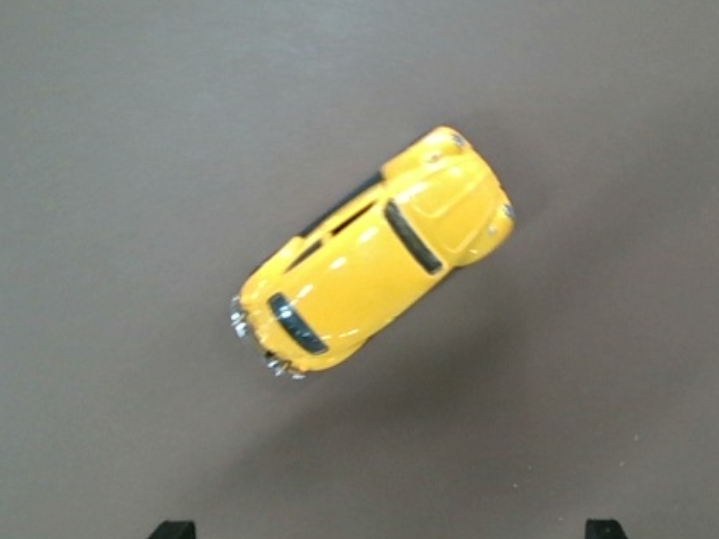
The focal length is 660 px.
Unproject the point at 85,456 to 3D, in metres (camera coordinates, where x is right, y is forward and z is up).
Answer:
(-0.108, 0.272, -0.074)

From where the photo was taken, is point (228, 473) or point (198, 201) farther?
point (228, 473)

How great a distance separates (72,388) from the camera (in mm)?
266

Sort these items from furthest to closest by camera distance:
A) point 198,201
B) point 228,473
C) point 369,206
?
point 228,473, point 198,201, point 369,206

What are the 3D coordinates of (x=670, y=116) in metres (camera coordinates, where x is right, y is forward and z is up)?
(0.120, 0.243, 0.059)

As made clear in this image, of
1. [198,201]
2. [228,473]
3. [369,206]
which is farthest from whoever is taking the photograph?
[228,473]

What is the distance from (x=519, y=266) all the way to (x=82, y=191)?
0.165 m

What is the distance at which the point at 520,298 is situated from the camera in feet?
0.847

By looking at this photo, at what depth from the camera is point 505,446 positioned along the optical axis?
0.887 ft

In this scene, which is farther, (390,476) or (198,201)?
(390,476)

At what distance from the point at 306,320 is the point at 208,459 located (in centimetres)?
8.6

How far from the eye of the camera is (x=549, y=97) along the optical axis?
0.243 meters

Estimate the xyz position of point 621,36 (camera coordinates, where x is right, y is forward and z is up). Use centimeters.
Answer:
(9.8, 23.8, 8.7)

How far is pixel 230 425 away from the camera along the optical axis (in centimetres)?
26.9

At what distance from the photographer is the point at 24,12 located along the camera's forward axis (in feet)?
0.787

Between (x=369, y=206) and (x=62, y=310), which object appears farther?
(x=62, y=310)

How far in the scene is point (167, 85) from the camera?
0.244m

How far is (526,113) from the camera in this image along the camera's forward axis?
244 millimetres

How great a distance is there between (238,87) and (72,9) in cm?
6.1

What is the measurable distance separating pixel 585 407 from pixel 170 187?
0.186 metres

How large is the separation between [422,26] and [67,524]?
0.790 ft

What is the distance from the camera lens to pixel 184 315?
26.1cm

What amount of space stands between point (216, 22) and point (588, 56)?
0.136m
